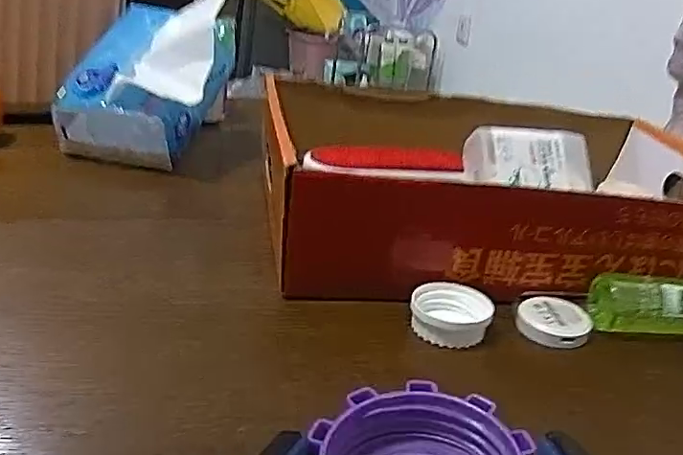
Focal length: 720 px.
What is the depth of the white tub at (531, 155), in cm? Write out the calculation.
Real size ≈ 9.2 cm
Edges: (463, 154), (589, 162)
Apparent size = √((589 − 463)² + (162 − 154)²) = 126 px
Distance from the camera = focal length × real size ÷ apparent size = 720 × 9.2 ÷ 126 = 52.6 cm
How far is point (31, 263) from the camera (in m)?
0.351
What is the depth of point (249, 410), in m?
0.279
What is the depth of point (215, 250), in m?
0.402
